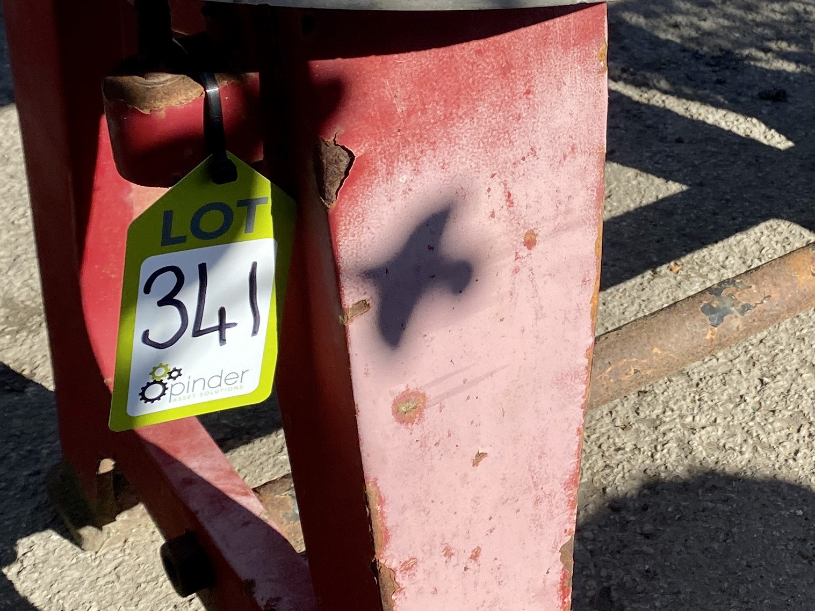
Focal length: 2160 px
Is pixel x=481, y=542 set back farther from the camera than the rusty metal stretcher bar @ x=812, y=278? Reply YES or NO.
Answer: NO
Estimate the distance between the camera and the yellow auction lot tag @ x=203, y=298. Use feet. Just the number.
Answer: 3.4
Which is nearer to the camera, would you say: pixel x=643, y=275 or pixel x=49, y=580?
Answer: pixel x=49, y=580
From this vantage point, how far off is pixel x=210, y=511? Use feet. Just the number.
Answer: 4.3
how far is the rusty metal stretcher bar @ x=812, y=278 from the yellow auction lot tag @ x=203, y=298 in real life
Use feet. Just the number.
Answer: 1.8
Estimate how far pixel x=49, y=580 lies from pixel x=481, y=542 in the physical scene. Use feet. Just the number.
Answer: 1.7
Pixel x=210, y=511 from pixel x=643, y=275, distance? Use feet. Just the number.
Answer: 2.0
